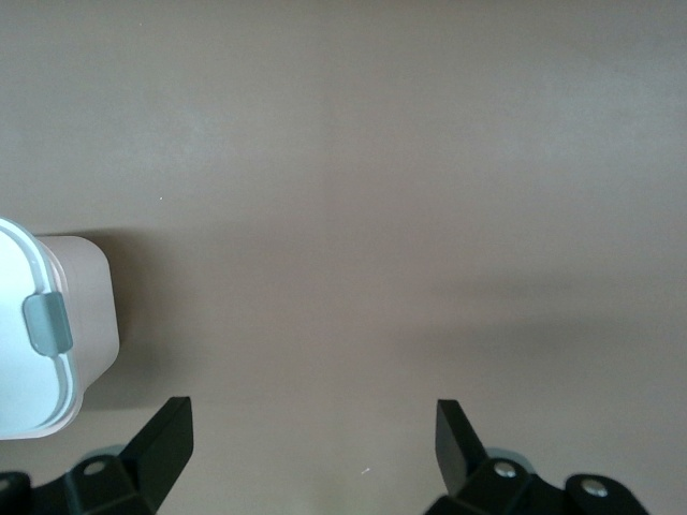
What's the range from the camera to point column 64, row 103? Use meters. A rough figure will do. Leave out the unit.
0.54

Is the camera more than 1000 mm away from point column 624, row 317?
No.

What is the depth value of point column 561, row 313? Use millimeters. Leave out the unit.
580

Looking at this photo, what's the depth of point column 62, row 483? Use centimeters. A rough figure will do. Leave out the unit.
10

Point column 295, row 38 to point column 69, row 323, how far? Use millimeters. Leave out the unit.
425

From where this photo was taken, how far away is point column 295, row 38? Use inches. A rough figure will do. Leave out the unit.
21

